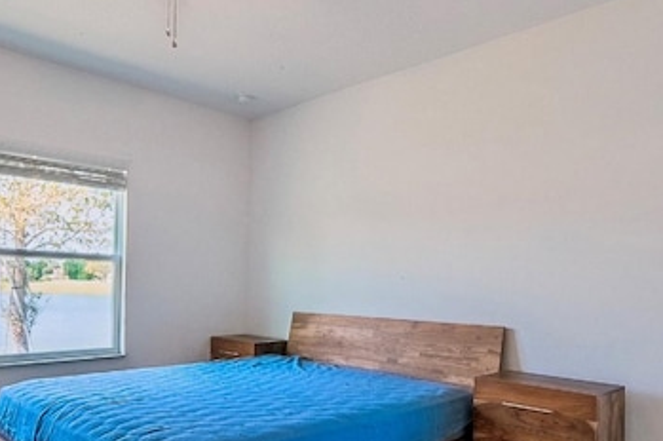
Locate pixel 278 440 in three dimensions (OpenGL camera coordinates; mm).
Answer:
(-215, -900, -2652)

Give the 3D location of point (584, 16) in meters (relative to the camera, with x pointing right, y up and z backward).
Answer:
(1.49, 1.20, -3.42)

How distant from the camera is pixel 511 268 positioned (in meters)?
3.82

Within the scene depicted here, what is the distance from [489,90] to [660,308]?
168 centimetres

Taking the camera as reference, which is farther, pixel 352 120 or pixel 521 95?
pixel 352 120

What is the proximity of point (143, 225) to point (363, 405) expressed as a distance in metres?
2.82

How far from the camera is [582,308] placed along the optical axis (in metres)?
3.46

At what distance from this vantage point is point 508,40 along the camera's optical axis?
3.81 metres

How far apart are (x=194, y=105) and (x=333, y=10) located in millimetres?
2380

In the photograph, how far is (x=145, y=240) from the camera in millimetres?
5223

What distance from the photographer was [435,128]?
4.29 metres

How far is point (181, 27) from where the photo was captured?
3.84 metres

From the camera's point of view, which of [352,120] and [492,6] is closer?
[492,6]

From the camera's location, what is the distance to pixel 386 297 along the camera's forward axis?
4.66 metres

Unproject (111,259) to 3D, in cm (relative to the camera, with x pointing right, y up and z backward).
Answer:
(-178, -30, -510)

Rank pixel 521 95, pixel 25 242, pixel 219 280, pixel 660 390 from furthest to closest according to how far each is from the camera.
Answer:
pixel 219 280
pixel 25 242
pixel 521 95
pixel 660 390

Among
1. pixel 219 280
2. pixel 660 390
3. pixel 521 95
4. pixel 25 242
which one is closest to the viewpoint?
pixel 660 390

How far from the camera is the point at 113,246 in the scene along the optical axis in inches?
201

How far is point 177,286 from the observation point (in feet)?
17.9

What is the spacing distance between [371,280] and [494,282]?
114cm

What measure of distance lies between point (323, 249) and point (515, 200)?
1.89 meters

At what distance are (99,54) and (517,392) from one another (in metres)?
3.55

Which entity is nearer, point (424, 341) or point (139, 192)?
point (424, 341)
